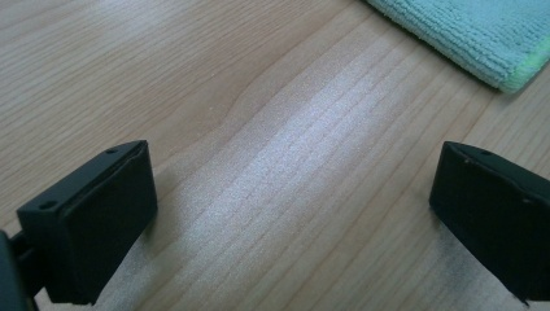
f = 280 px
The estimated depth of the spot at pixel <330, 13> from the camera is 13.1 centimetres.
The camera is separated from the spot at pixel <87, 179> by 6.1 centimetres.
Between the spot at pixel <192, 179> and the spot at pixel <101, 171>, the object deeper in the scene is the spot at pixel <192, 179>.
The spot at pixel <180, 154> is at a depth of 10.3 centimetres.
